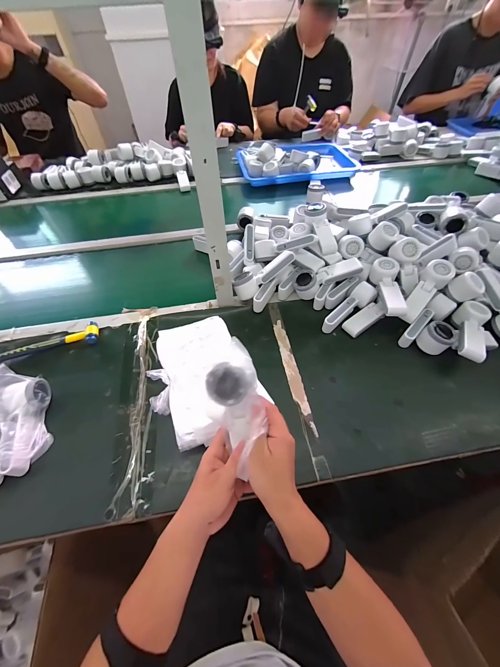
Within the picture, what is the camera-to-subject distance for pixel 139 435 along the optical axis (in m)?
0.493

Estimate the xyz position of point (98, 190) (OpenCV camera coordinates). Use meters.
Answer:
(-0.605, -0.571, 1.065)

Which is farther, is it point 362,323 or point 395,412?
point 362,323

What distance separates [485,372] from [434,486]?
0.435m

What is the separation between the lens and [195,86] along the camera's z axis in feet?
1.124

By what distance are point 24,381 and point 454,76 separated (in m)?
2.206

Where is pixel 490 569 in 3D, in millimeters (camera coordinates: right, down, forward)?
(734, 720, 814)

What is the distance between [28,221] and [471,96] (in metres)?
2.191

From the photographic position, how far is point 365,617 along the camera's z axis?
29.5cm

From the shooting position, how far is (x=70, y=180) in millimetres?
1064

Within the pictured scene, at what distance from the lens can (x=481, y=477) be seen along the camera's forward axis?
106.7 centimetres

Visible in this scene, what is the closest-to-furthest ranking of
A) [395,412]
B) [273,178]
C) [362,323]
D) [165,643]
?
1. [165,643]
2. [395,412]
3. [362,323]
4. [273,178]

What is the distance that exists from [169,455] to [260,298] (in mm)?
376

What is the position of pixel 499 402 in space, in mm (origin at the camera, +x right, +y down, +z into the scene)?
(490, 135, 523)

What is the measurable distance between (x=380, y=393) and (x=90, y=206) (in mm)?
1867

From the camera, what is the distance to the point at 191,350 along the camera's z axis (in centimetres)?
53.8

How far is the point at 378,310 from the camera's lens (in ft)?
2.023

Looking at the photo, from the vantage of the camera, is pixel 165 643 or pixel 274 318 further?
pixel 274 318

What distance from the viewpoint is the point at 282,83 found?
1476 millimetres

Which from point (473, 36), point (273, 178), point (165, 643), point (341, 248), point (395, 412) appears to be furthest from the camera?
point (473, 36)

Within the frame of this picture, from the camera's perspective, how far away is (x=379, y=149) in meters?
1.224

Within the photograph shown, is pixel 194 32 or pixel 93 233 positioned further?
pixel 93 233

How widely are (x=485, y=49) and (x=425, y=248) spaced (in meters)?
1.548
